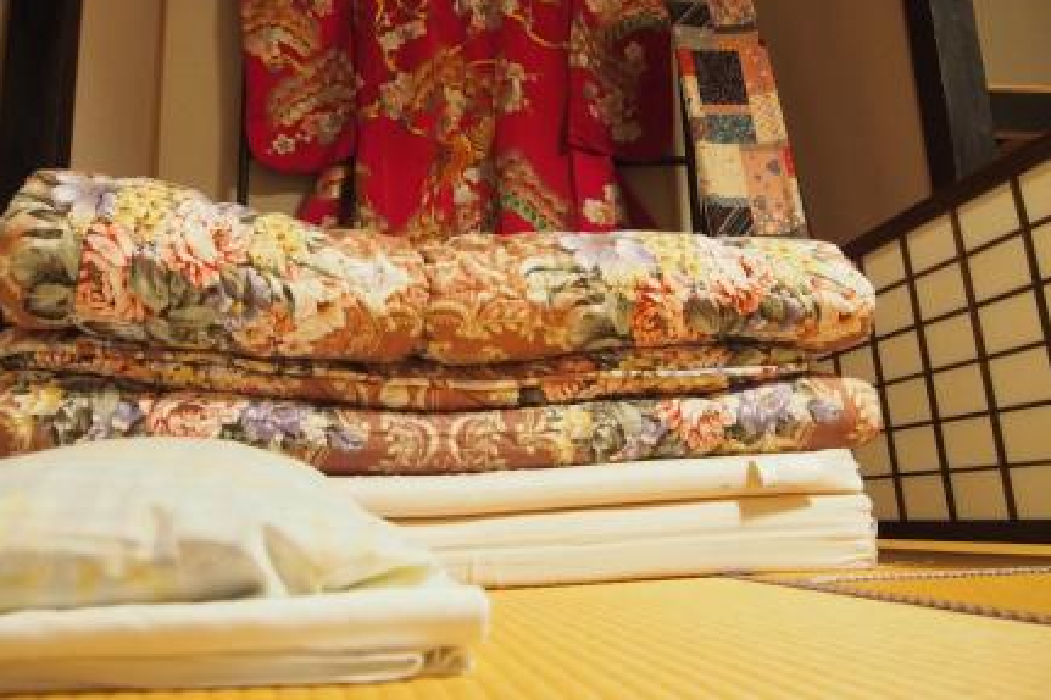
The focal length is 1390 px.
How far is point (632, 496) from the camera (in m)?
1.665
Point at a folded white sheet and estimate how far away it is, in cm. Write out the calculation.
Pixel: (603, 484)
Edges: (340, 489), (857, 469)
Apparent size = sqrt((857 - 340)**2 + (489 - 469)**2) = 517 px
Physical size ~ 61.6 cm
Depth = focal length * physical size / apparent size = 1390 * 61.6 / 517 = 165.6 cm
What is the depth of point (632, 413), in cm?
170.2
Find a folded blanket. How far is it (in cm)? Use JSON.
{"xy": [410, 432], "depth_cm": 165.9}
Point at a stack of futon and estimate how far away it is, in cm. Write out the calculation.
Pixel: (449, 376)
Edges: (3, 303), (874, 435)
Apparent size = sqrt((874 - 3)**2 + (435 - 303)**2) = 881 px
Physical size ~ 105.6 cm
Depth = focal length * physical size / apparent size = 1390 * 105.6 / 881 = 166.6 cm
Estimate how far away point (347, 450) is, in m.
1.638
